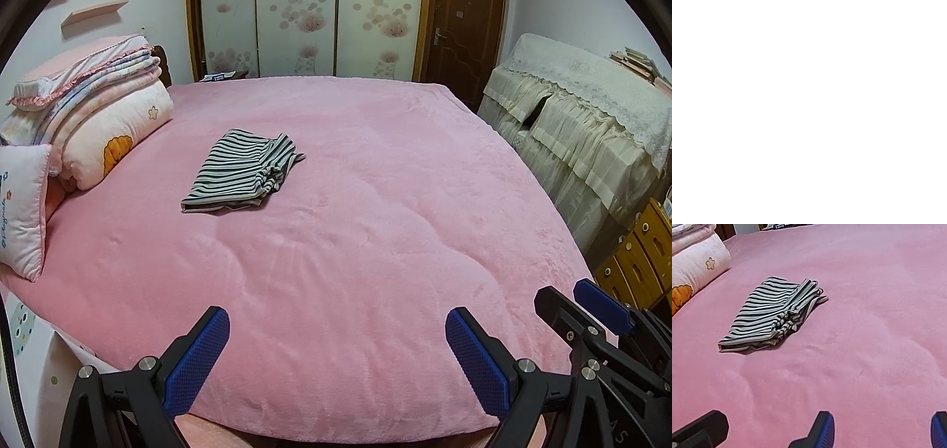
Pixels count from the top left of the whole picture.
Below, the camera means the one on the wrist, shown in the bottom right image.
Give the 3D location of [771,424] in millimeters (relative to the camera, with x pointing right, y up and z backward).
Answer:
(-73, -151, -427)

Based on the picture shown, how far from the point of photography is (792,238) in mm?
1548

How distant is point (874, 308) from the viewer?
0.619 meters

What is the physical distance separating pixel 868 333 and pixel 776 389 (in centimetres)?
22.8

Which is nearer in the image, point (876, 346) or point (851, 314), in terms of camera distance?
point (876, 346)

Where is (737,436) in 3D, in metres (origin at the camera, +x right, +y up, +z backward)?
(-0.140, -0.175, -0.429)

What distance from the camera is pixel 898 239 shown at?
107.0 cm

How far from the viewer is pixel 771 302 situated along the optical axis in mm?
712

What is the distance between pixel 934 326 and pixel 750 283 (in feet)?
2.549

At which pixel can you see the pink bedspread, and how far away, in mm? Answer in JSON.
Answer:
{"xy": [923, 334], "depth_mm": 494}

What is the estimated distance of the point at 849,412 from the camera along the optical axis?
395 millimetres

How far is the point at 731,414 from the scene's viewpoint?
47.7cm

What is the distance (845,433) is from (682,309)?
3.212ft

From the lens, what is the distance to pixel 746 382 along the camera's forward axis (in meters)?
0.540

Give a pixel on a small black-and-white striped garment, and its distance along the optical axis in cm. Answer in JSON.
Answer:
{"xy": [774, 315], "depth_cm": 65.0}

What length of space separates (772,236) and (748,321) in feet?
4.143

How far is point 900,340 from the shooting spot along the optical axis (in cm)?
49.9

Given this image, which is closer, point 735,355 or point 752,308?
point 735,355

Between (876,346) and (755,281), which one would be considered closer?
(876,346)
